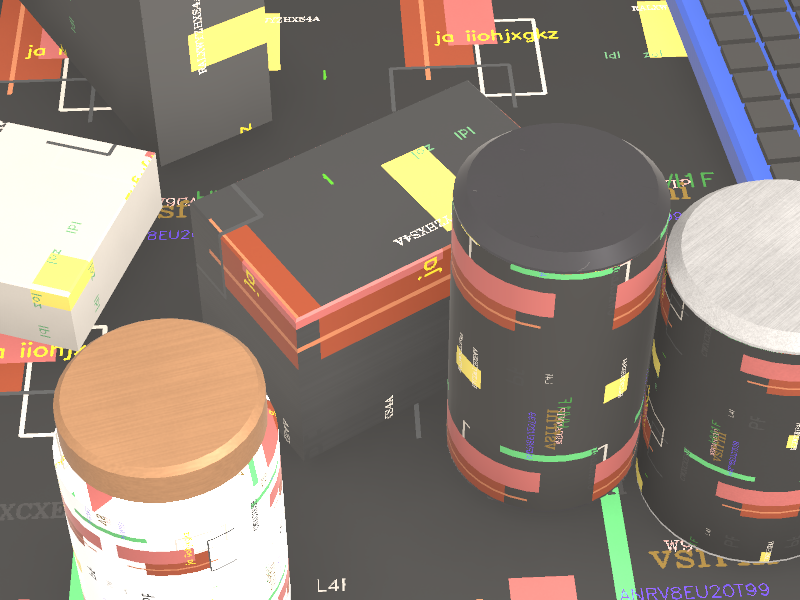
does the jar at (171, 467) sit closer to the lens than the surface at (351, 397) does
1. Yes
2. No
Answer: 1
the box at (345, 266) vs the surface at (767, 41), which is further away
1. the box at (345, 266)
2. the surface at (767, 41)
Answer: 2
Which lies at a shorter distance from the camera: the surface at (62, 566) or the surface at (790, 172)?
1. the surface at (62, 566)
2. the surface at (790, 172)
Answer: 1
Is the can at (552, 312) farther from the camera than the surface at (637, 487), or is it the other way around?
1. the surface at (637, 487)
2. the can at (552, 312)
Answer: 1
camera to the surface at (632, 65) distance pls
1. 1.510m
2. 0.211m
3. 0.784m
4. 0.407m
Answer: 3
